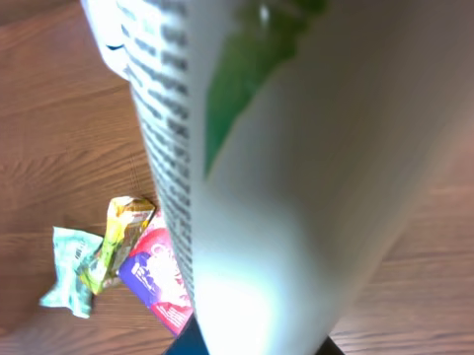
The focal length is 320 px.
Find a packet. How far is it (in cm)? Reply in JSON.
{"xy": [129, 212], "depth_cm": 43.1}
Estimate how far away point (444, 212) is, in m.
0.37
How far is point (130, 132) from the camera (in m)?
0.49
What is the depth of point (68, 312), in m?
0.52
